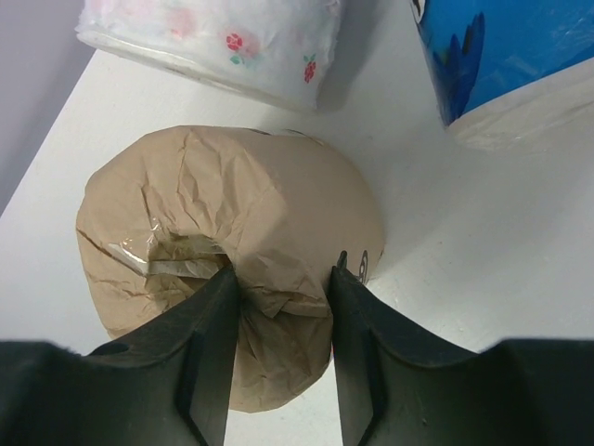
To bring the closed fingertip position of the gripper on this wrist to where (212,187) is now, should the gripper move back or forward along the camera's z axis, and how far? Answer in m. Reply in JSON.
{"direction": "back", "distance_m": 0.022}

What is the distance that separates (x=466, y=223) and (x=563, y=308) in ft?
0.21

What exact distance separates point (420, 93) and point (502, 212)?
7.5 centimetres

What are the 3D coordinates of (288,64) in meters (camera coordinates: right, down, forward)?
(-0.003, -0.063, 0.159)

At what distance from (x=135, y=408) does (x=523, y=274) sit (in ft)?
0.68

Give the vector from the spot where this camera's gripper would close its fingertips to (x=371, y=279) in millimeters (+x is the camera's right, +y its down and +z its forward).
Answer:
(48, 14, 83)

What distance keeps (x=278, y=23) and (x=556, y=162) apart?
148 mm

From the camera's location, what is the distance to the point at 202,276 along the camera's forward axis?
0.487ft

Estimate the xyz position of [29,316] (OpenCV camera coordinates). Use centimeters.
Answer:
(-22.5, 7.8, 33.2)

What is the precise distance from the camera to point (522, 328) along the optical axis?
209 mm

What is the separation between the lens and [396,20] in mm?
212

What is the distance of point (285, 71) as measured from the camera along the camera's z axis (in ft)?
0.53

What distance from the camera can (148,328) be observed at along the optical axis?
0.09m

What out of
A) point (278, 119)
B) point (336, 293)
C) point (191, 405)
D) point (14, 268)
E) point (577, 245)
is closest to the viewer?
point (191, 405)

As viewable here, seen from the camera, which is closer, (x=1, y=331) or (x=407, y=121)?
(x=407, y=121)

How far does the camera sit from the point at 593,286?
0.643 ft

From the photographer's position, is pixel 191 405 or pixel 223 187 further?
pixel 223 187

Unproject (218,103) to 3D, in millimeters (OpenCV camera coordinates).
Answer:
(-49, -75, 253)

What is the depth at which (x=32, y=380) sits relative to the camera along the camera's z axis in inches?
1.31

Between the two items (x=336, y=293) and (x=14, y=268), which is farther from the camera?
(x=14, y=268)

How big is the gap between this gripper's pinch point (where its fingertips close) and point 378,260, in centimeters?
9.2

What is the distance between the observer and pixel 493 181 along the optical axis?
0.675ft

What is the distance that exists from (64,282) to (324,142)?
0.778 ft

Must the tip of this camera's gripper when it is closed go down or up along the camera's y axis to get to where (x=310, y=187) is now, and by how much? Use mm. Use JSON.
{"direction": "up", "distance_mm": 31}

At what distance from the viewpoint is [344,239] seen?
16.0cm

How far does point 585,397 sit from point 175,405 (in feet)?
0.18

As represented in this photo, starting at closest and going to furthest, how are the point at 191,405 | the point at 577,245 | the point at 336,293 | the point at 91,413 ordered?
the point at 91,413 → the point at 191,405 → the point at 336,293 → the point at 577,245
